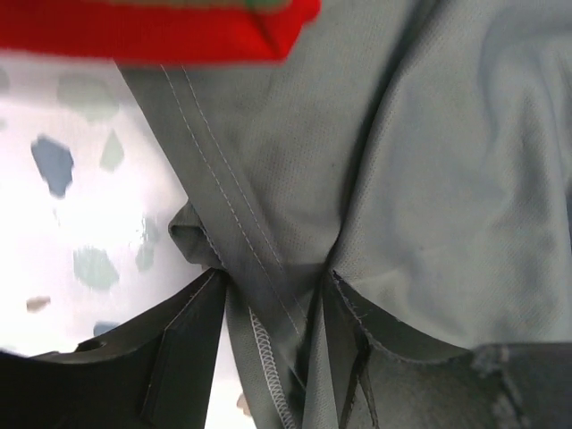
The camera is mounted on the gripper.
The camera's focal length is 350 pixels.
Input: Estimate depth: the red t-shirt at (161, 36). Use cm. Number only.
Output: 7
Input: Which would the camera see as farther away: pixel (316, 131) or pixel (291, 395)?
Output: pixel (291, 395)
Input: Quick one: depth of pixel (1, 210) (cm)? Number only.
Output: 12
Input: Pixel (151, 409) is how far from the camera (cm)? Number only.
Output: 7
